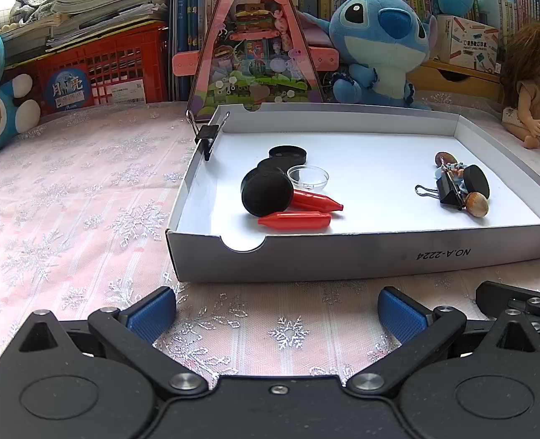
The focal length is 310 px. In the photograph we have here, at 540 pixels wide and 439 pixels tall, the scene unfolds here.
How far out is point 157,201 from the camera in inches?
8.87

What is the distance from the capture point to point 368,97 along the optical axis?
0.372 metres

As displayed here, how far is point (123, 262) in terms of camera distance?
0.569 ft

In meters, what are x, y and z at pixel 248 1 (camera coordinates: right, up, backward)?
(-0.029, 0.269, -0.316)

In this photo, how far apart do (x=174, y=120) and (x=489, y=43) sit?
578 mm

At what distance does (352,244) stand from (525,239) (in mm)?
124

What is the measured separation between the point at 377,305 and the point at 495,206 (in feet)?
0.538

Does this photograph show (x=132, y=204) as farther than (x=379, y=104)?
No

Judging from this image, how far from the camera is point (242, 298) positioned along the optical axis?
0.155 meters

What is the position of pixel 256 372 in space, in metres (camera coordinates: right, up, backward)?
(-0.006, -0.066, -0.123)

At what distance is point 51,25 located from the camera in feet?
1.047

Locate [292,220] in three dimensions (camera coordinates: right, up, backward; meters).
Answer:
(0.014, 0.000, -0.193)

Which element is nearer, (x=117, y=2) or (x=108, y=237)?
(x=108, y=237)

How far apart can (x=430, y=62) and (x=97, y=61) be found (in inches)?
22.32

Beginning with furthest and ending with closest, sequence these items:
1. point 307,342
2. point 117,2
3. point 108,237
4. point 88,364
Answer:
point 117,2, point 108,237, point 307,342, point 88,364

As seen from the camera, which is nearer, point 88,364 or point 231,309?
point 88,364

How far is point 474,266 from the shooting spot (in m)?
0.161

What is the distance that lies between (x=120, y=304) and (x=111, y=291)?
12mm

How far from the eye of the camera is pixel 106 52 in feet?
1.303

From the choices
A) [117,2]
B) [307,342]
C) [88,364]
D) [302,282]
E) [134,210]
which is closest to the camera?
[88,364]

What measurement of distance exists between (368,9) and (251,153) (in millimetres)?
255

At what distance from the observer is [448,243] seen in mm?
146

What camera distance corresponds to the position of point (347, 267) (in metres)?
0.154
